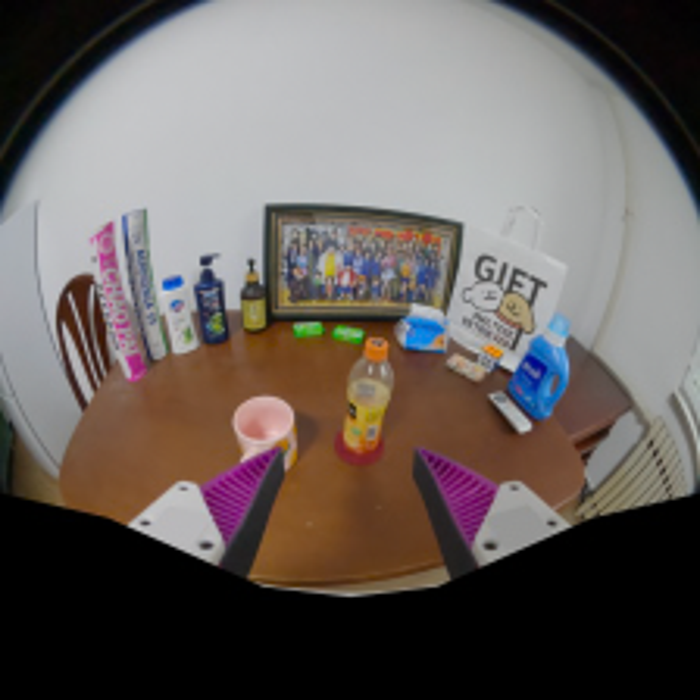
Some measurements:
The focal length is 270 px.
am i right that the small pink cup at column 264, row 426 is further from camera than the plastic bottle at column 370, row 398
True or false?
True
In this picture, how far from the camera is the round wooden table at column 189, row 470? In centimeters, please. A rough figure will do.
37 cm
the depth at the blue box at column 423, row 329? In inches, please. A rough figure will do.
29 in
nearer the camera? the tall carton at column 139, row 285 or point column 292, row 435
Point column 292, row 435
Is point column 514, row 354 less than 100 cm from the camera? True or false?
True
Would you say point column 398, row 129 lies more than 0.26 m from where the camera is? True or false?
True
